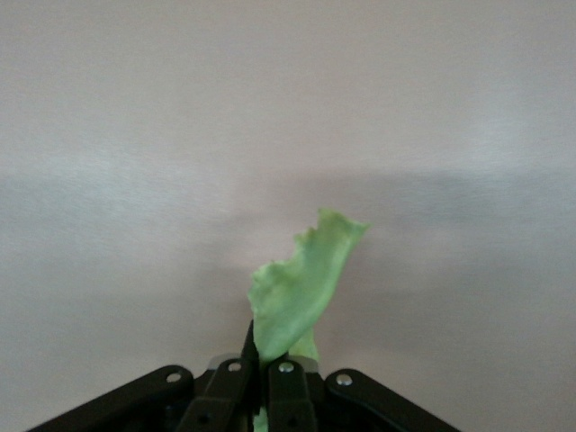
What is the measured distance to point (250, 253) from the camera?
21.0cm

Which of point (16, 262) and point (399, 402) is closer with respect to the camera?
point (399, 402)

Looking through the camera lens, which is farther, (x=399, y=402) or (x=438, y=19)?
(x=438, y=19)

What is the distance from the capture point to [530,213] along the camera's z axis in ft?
0.690

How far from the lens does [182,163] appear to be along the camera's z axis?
206mm

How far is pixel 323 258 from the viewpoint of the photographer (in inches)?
5.00

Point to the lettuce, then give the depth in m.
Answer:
(301,288), 0.127 m

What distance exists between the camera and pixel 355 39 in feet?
0.665

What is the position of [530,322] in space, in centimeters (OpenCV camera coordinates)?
(14.9, 6.4, 21.5)

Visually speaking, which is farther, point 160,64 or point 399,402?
point 160,64

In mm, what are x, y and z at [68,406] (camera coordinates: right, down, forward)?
(-137, 115, 214)

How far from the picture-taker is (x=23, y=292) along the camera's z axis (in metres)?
0.209

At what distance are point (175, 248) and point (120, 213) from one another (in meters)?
0.039

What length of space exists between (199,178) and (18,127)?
11.0cm

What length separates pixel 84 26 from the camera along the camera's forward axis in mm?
200

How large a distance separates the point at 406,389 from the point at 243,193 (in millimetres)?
158

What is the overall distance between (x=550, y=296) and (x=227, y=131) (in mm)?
222

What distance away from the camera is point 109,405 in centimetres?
10.0
